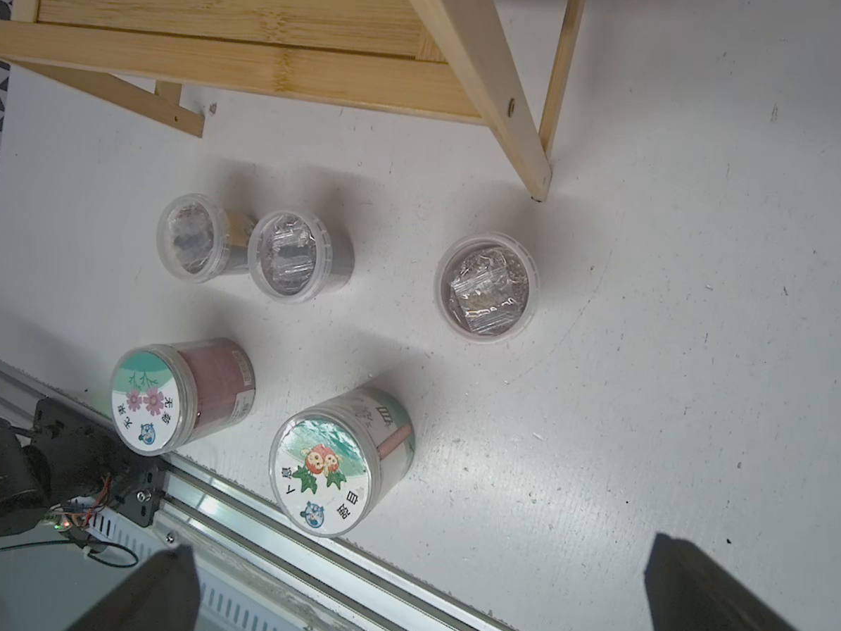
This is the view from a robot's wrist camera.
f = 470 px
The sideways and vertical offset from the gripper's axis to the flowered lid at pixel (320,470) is 2.0 in left and 6.2 in down.
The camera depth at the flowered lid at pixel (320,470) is 12.7 in.
